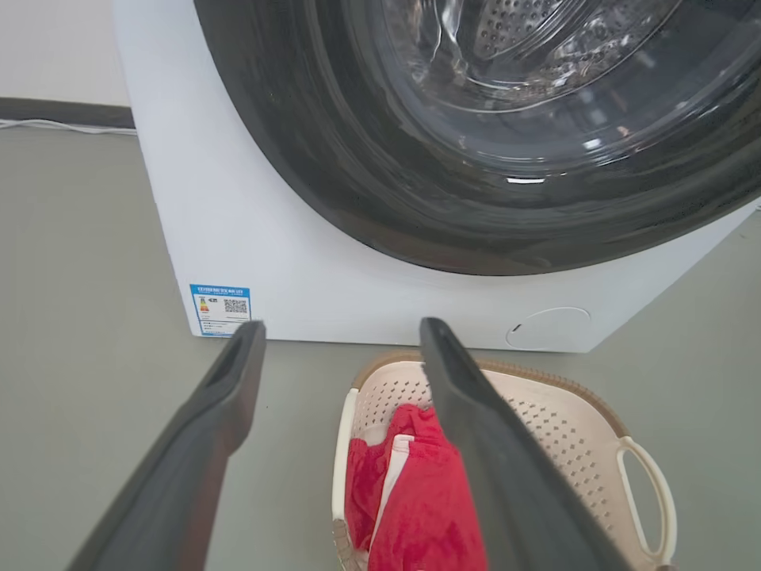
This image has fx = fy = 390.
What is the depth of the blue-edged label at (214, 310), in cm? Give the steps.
True span ≈ 7.6 cm
Edge pixels: (195, 310), (250, 310)
Span in the image = 250 - 195 = 55 px
Depth = focal length * true span / span in the image = 390 * 7.6 / 55 = 53.9 cm
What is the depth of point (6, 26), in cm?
81.0
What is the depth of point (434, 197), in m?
0.346
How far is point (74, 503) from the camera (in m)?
0.422
